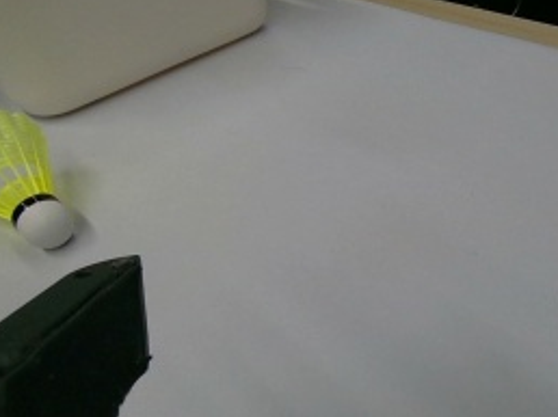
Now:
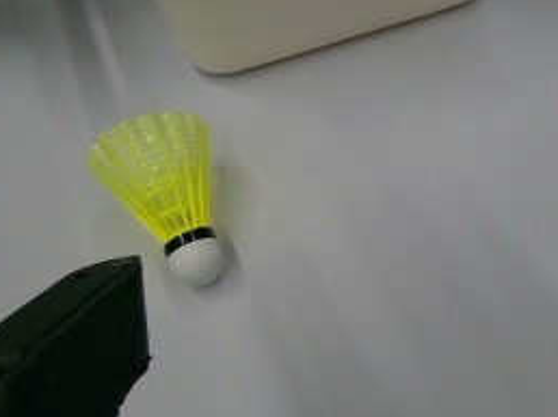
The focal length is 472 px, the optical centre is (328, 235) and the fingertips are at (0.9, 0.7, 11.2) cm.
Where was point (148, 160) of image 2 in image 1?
out of view
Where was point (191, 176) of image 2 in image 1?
[27, 157]
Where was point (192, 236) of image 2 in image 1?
[35, 199]
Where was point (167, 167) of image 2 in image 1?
[1, 150]
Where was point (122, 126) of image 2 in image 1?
out of view
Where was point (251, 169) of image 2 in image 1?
[94, 167]
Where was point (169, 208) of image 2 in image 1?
[10, 183]
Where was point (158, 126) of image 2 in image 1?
out of view
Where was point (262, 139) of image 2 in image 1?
[100, 146]
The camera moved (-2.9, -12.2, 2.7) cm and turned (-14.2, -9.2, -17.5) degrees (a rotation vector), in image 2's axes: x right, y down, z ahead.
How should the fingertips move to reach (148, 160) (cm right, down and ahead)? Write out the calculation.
In image 1: out of view, so can't triangulate
Depth by eye ≈ 22.3 cm
Right of the camera = (x − centre x) × depth ÷ focal length = (148 − 328) × 22.3 ÷ 472 = -8.5 cm
Down from the camera = (y − centre y) × depth ÷ focal length = (160 − 235) × 22.3 ÷ 472 = -3.5 cm
Offset = (right, down, depth) − fingertips = (-8.5, -3.5, 22.3) − (0.9, 0.7, 11.2) = (-9.4, -4.2, 11.1) cm
If I closed now, would that point be between the fingertips? no
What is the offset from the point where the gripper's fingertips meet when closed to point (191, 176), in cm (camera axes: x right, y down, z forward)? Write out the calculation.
In image 1: (27, 157)
Lens distortion: small
Corrected for the turn = (27, 157) rotated by (14.2, 9.2, 17.5) degrees = (155, -37)
Shift in y = -37 − 176 = -213 px
Pixels from centre = -37 − 235 = -272 px
Depth = (focal length × move down − pixels from centre × move ahead) ÷ shift = (472 × (-12.2) − (-272) × 2.7) ÷ (-213) = (-5758.4 − (-734.4)) ÷ (-213) = -5024 ÷ (-213) = 23.6 cm
Right of the camera = (x − centre x) × depth ÷ focal length = (191 − 328) × 23.6 ÷ 472 = -6.9 cm
Down from the camera = (y − centre y) × depth ÷ focal length = (176 − 235) × 23.6 ÷ 472 = -3.0 cm
Offset = (right, down, depth) − fingertips = (-6.9, -3.0, 23.6) − (0.9, 0.7, 11.2) = (-7.8, -3.7, 12.4) cm
If I closed now, would that point be between the fingertips? no
